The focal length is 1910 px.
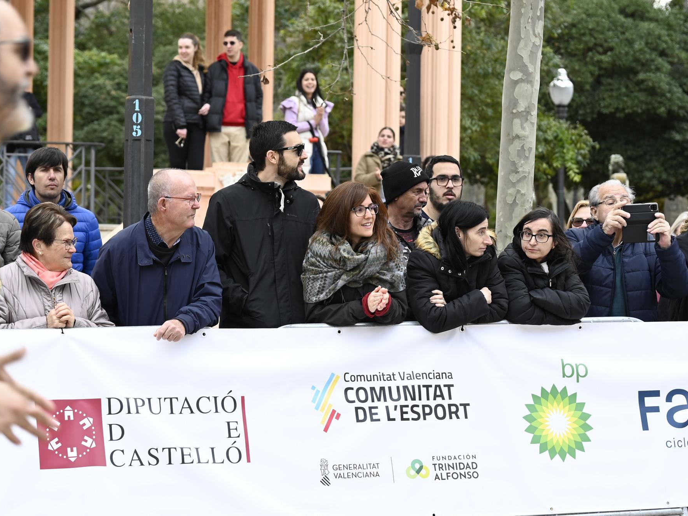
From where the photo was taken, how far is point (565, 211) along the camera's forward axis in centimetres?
7863

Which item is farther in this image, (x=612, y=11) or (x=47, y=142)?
(x=612, y=11)

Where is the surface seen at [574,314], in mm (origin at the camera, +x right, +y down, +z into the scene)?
(1372, 339, 11386)

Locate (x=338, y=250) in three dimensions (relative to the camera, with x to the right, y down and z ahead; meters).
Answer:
(-0.03, -0.04, 10.80)

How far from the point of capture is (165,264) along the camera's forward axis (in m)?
10.7

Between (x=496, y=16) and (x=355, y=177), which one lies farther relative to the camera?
(x=496, y=16)

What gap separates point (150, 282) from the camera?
10663mm

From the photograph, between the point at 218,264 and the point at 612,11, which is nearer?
the point at 218,264

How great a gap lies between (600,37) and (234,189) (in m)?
53.7

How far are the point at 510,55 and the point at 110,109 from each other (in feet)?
131

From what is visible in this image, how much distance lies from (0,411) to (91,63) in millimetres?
53262

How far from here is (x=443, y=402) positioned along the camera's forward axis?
1084 centimetres

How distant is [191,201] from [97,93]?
44.9 metres

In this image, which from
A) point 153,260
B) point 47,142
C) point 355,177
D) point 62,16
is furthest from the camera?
point 62,16

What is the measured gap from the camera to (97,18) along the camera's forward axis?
66.7m

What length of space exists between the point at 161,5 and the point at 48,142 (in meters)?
42.5

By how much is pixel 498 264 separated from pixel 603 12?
54.2 meters

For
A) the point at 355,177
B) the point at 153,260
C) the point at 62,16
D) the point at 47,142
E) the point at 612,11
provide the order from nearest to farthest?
the point at 153,260 → the point at 355,177 → the point at 47,142 → the point at 62,16 → the point at 612,11

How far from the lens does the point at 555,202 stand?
7839 centimetres

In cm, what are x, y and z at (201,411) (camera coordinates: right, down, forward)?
(-75, 81, 1009)

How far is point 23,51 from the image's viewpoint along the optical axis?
4409 millimetres

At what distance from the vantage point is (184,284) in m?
10.6

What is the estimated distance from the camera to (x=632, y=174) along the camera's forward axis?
66.9 meters
